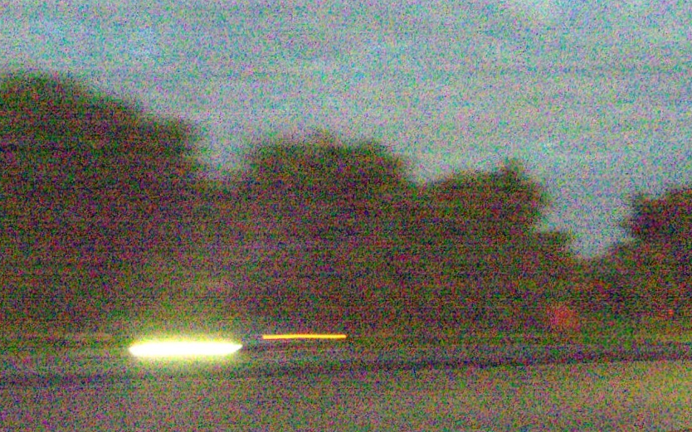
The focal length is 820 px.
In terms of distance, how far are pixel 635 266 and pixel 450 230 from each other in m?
16.5

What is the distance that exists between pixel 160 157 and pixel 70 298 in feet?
20.9

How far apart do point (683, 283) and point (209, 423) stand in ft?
179

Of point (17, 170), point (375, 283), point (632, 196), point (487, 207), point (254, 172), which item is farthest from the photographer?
point (632, 196)

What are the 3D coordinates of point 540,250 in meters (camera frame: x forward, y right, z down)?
(46.15, 10.28, 1.90)

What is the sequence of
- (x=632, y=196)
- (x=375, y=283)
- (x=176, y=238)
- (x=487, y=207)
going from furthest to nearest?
(x=632, y=196)
(x=487, y=207)
(x=375, y=283)
(x=176, y=238)

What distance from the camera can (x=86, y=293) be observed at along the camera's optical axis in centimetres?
3018

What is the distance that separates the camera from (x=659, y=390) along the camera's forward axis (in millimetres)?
10192

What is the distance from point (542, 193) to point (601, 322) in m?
9.58

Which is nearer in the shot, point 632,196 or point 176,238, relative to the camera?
point 176,238

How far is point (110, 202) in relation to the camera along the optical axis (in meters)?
30.2

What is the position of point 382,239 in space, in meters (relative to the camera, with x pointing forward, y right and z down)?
(39.23, 1.61, 1.08)

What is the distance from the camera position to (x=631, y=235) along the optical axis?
59.6 m

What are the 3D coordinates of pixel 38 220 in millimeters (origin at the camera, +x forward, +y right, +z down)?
(28867, -11245, 108)

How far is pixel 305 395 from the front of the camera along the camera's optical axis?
22.8ft

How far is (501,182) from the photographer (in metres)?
46.7

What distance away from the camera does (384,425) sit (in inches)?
293

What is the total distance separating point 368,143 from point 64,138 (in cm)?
1470

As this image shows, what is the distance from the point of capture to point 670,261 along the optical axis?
5533cm

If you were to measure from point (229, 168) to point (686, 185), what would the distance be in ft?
116

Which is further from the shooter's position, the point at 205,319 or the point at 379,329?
the point at 379,329

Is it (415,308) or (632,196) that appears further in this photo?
(632,196)

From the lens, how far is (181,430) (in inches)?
241
